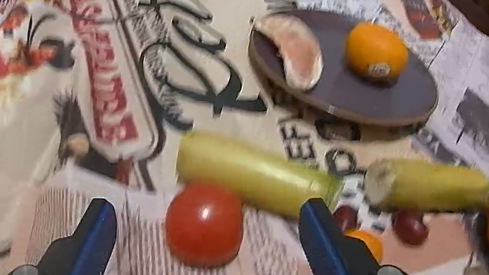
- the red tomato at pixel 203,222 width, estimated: 42 millimeters
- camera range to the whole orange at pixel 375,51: 290 millimeters
